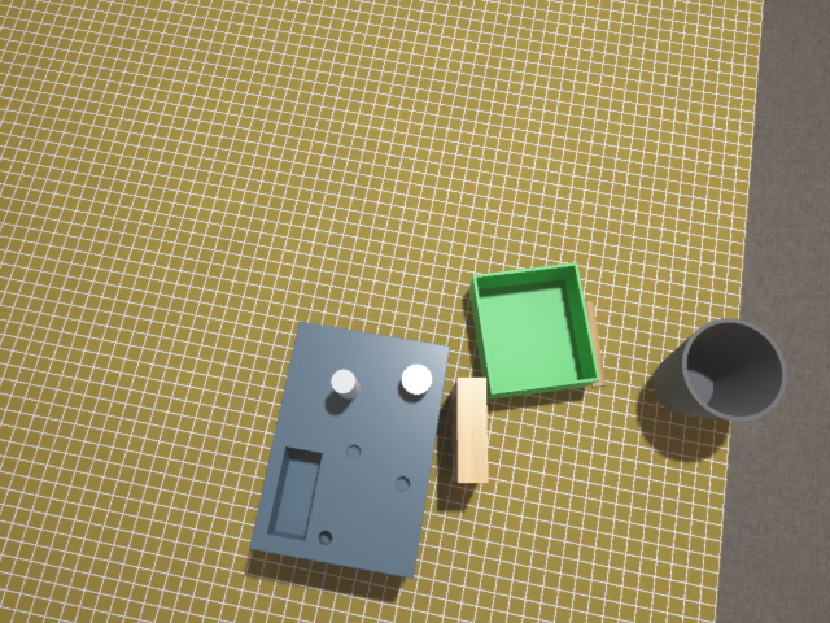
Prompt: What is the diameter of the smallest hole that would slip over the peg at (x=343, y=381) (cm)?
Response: ~1.6 centimetres

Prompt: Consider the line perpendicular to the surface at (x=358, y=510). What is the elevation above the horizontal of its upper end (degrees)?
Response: ~90 deg

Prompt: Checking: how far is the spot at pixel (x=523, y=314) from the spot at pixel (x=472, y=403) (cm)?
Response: ~11.7 centimetres

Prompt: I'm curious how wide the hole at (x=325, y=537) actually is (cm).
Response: ~1.0 centimetres

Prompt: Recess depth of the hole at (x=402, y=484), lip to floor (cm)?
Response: ~0.6 centimetres

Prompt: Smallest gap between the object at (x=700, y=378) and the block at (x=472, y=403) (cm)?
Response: ~13.6 centimetres

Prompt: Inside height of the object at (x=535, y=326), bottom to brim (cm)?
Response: ~3.8 centimetres

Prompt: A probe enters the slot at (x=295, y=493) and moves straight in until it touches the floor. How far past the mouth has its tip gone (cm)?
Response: ~2.4 centimetres

